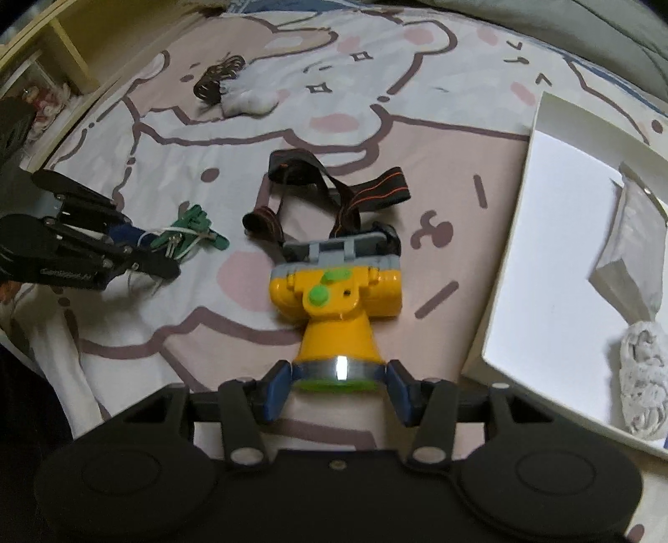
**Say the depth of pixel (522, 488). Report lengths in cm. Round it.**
It's 4 centimetres away.

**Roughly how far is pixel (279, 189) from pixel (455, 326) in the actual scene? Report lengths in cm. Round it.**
About 17 centimetres.

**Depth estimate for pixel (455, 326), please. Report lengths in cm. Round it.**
About 19 centimetres.

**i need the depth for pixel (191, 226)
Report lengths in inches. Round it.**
9 inches from the camera.

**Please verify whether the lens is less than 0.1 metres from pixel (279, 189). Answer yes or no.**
no

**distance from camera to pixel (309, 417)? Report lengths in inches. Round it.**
Its depth is about 7 inches.

